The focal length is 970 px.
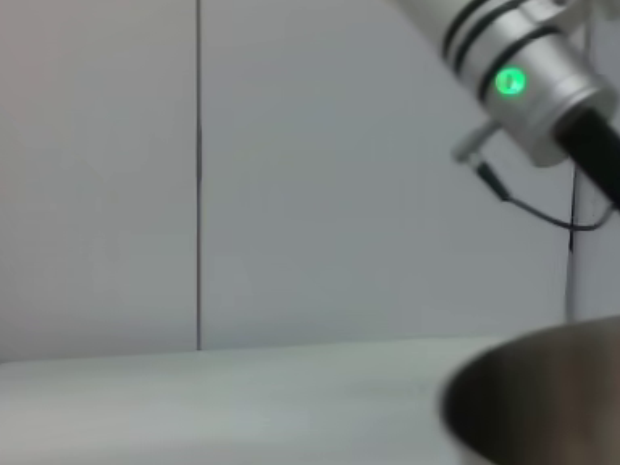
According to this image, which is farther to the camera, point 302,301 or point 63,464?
point 302,301

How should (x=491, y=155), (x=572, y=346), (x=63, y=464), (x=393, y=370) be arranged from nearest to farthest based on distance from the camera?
(x=572, y=346) < (x=63, y=464) < (x=393, y=370) < (x=491, y=155)

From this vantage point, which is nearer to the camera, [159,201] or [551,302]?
[159,201]

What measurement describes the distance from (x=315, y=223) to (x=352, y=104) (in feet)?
0.39

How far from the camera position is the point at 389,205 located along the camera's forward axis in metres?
0.97

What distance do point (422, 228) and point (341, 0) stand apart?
0.770 feet

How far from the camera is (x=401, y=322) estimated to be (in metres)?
0.99

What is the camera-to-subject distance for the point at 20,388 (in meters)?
0.78

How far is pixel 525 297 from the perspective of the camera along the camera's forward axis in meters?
1.03

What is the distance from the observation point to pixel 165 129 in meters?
0.89

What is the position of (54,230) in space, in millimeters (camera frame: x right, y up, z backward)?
(-224, 2, -871)

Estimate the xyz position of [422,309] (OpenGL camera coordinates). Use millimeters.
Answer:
(115, -79, -994)

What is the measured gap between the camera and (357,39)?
93.7cm

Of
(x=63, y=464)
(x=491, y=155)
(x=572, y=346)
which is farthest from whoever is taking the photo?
(x=491, y=155)

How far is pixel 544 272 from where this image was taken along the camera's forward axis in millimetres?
1035

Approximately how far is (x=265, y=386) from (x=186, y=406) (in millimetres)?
84

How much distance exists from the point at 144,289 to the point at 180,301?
3.5 cm

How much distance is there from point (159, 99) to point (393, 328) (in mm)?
323

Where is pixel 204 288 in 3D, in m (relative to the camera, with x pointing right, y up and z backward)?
(-0.099, -0.053, -0.921)

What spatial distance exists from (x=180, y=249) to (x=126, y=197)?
0.221ft

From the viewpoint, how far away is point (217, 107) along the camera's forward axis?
904mm

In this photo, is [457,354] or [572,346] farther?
[457,354]

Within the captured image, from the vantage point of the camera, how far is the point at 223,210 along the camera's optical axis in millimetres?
918
